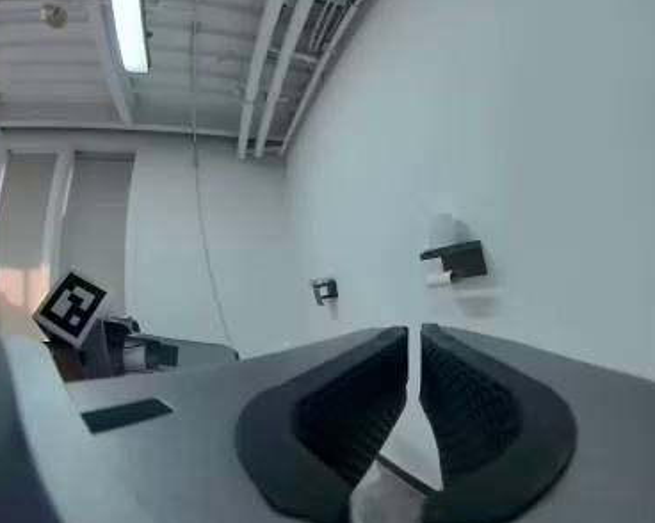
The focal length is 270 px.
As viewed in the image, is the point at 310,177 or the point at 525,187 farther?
the point at 310,177

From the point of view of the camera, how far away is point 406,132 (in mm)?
911

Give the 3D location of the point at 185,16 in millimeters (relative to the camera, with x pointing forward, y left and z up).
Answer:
(1489, 1203, 1659)

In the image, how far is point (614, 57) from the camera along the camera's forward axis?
0.737 feet

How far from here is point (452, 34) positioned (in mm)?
609

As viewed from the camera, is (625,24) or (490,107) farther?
(490,107)

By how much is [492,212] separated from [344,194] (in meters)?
0.96

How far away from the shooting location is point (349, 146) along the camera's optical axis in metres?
1.38

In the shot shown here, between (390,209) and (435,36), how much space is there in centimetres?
70.2

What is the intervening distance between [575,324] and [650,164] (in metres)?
0.38

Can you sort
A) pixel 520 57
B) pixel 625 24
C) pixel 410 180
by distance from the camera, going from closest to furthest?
pixel 625 24 < pixel 520 57 < pixel 410 180

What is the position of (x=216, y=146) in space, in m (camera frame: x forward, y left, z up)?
(2.720, 1.222, 1.129)

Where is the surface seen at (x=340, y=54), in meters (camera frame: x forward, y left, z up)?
(1.461, -0.008, 1.339)

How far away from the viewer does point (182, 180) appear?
8.363ft

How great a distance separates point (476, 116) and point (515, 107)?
0.13 m

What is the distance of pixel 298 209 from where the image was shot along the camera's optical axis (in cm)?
240.1

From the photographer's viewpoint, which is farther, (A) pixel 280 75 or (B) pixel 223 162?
(B) pixel 223 162

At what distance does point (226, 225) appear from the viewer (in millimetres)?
2620

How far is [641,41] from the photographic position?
0.16 meters

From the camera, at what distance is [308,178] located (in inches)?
82.27

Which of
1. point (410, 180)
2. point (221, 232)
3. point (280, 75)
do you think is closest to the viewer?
point (410, 180)

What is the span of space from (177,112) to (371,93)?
2274 mm

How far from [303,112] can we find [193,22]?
117.2cm
